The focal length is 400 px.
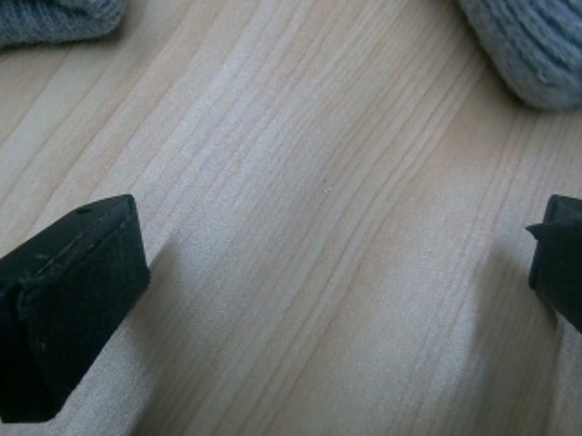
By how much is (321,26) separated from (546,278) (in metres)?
0.097

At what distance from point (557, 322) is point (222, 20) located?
5.02 inches

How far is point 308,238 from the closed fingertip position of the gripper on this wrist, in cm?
1.8

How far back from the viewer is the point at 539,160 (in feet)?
0.342

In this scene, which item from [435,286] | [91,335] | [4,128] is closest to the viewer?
[91,335]

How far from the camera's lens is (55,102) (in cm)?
11.7

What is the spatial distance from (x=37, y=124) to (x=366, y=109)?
9.4 centimetres

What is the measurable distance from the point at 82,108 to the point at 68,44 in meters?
0.026

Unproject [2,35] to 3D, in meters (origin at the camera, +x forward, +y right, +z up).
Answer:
(0.118, -0.084, 0.053)

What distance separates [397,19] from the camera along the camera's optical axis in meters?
0.125

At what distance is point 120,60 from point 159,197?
49mm

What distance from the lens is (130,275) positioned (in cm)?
7.9

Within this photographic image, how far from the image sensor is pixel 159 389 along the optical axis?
0.284 ft

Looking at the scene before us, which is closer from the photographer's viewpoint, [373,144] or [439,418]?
[439,418]

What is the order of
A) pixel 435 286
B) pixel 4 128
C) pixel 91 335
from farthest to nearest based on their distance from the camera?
pixel 4 128
pixel 435 286
pixel 91 335

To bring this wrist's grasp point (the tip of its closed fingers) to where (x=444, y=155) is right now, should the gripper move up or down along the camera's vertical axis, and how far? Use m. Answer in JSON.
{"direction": "up", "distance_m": 0.024}

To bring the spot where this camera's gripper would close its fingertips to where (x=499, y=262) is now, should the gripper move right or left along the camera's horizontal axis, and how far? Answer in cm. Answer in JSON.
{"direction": "right", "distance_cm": 3.5}

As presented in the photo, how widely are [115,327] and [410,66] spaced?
0.345ft

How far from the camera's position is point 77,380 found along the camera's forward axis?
0.209ft

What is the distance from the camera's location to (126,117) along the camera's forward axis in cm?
11.4

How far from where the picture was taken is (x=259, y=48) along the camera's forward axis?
122 mm

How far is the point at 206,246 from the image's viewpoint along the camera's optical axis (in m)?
0.099

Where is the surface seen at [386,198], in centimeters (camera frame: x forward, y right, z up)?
(10.1, 2.5, 0.5)

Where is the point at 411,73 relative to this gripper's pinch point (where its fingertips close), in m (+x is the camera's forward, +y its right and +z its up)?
(0.005, 0.020, 0.050)

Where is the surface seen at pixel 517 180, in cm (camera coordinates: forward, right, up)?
(10.2, 6.1, 1.0)

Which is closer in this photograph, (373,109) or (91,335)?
(91,335)

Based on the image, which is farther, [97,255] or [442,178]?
[442,178]
